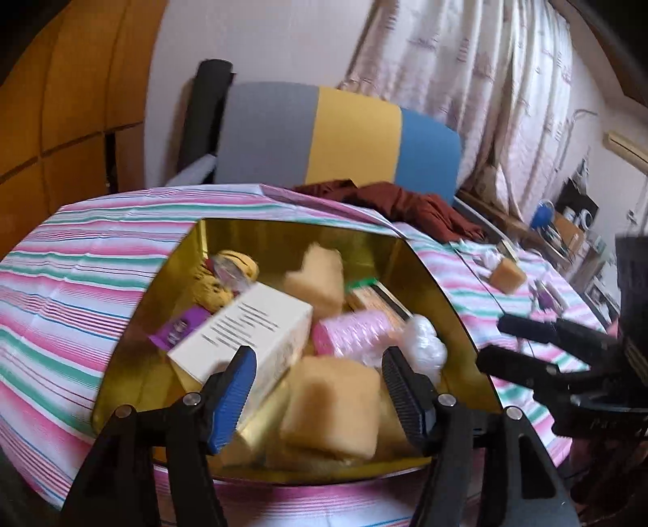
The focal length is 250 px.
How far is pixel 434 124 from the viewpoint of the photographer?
3.028 ft

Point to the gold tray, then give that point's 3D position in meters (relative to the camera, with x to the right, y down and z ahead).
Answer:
(284, 239), at (-0.044, -0.056, 0.313)

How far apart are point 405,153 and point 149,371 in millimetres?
1131

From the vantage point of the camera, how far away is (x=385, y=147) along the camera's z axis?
2.995 ft

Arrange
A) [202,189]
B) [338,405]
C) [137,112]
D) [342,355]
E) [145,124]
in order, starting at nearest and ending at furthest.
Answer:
[338,405] → [342,355] → [202,189] → [137,112] → [145,124]

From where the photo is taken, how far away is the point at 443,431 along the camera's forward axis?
0.200ft

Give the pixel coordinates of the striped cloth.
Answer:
(81, 284)

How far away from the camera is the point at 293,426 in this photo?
12.1cm

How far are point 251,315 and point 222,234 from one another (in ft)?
0.572

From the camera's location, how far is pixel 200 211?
0.391 m

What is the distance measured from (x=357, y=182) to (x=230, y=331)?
3.141 ft

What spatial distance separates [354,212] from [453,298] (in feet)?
0.817

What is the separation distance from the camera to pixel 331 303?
0.216 m

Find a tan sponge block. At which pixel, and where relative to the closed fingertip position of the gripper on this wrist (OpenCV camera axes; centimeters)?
(336, 414), offset (1.1, 4.0, -0.2)

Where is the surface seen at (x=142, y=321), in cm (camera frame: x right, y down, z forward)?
(-13.9, 3.0, 15.9)

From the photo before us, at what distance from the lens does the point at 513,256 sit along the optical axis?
1.612 feet

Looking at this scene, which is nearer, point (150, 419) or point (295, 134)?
point (150, 419)

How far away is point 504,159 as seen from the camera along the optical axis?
3.387 ft

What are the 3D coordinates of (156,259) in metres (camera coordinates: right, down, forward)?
(-0.215, -0.032, 0.278)

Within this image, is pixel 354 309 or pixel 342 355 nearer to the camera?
pixel 342 355

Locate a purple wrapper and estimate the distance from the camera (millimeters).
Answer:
(180,326), 176 millimeters
